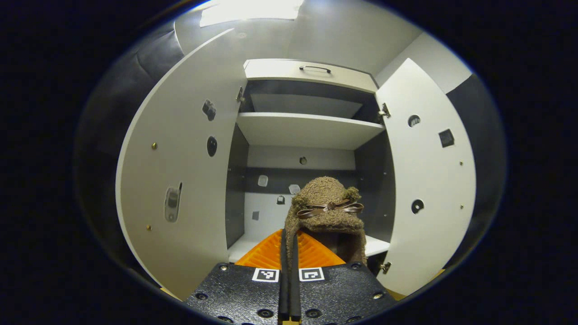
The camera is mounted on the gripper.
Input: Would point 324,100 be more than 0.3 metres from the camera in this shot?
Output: Yes
